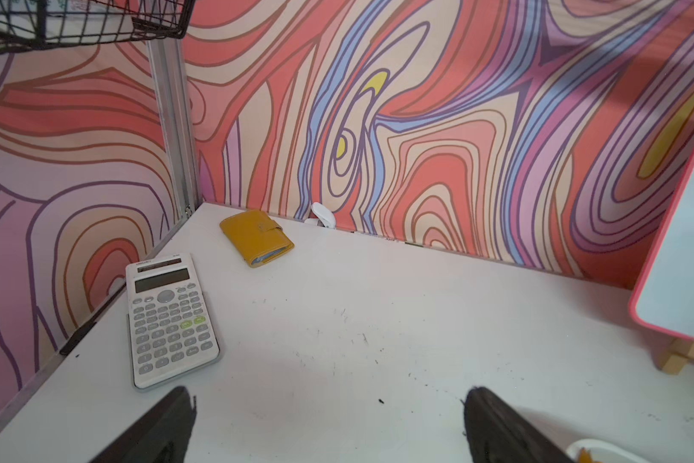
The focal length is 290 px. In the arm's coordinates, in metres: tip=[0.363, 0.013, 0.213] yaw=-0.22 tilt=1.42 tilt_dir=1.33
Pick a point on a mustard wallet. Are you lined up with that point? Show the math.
Mustard wallet: at (255, 237)
Spot straight below the gripper: below the picture
Error right in the picture ≈ -0.086 m
Error up in the picture ≈ 0.326 m
Picture right, in the arm's axes = (cos(yaw), sin(yaw)) = (cos(-0.22), sin(-0.22)) = (0.976, -0.218)
Picture up, in the arm's axes = (-sin(yaw), cos(yaw)) = (0.218, 0.976)
Move = error right × picture right + error up × picture up = -0.086 × (0.976, -0.218) + 0.326 × (0.218, 0.976) = (-0.013, 0.337) m
New position = tip + move = (0.363, 0.013) + (-0.013, 0.337) = (0.350, 0.350) m
Distance to move = √((-0.013)² + 0.337²) = 0.337 m
Lined up (within 0.02 m)? 0.337 ≥ 0.02, so no
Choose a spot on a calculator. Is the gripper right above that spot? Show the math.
Calculator: at (169, 320)
Spot straight below the gripper: below the picture
Error right in the picture ≈ -0.153 m
Error up in the picture ≈ 0.169 m
Picture right, in the arm's axes = (cos(yaw), sin(yaw)) = (cos(-0.22), sin(-0.22)) = (0.976, -0.218)
Picture up, in the arm's axes = (-sin(yaw), cos(yaw)) = (0.218, 0.976)
Move = error right × picture right + error up × picture up = -0.153 × (0.976, -0.218) + 0.169 × (0.218, 0.976) = (-0.112, 0.198) m
New position = tip + move = (0.363, 0.013) + (-0.112, 0.198) = (0.251, 0.211) m
Distance to move = √((-0.112)² + 0.198²) = 0.227 m
Lined up (within 0.02 m)? 0.227 ≥ 0.02, so no
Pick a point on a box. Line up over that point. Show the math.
Box: at (608, 452)
Spot straight below the gripper: below the picture
Error right in the picture ≈ 0.330 m
Error up in the picture ≈ 0.075 m
Picture right, in the arm's axes = (cos(yaw), sin(yaw)) = (cos(-0.22), sin(-0.22)) = (0.976, -0.218)
Picture up, in the arm's axes = (-sin(yaw), cos(yaw)) = (0.218, 0.976)
Move = error right × picture right + error up × picture up = 0.330 × (0.976, -0.218) + 0.075 × (0.218, 0.976) = (0.338, 0.001) m
New position = tip + move = (0.363, 0.013) + (0.338, 0.001) = (0.701, 0.014) m
Distance to move = √(0.338² + 0.001²) = 0.338 m
Lined up before moving (within 0.02 m)? 0.338 ≥ 0.02, so no
